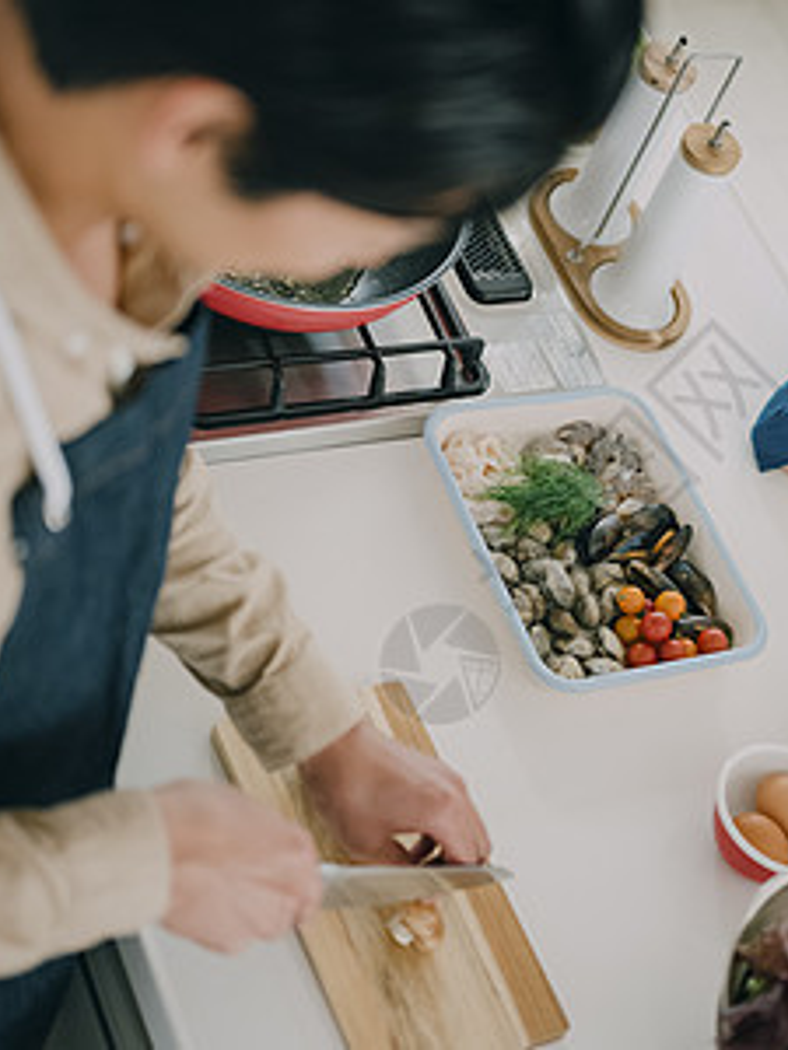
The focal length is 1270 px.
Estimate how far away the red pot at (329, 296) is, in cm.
118.3
